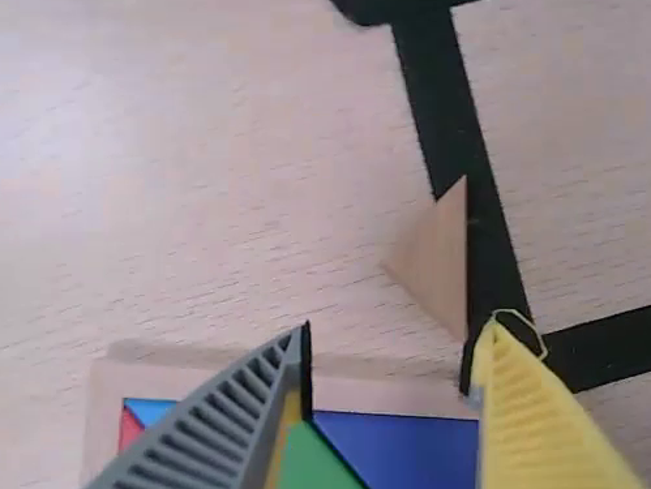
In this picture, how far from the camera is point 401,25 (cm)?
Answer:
17.9 centimeters.
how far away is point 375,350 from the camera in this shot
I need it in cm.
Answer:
17.2 centimeters.
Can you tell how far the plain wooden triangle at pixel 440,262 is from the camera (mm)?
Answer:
173 millimeters.
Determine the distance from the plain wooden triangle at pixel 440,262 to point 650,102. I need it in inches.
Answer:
3.1 inches.
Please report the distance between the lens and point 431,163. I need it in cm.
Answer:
17.5 centimeters.
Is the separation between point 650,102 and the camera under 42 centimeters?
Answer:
Yes.
